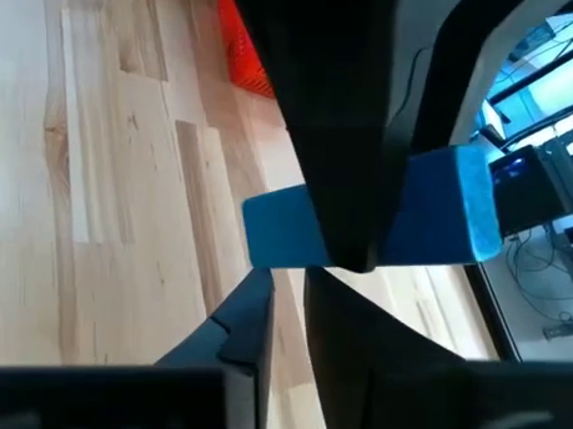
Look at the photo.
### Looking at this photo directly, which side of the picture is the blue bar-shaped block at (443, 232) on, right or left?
Right.

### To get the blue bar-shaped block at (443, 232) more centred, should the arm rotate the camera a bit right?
Yes.

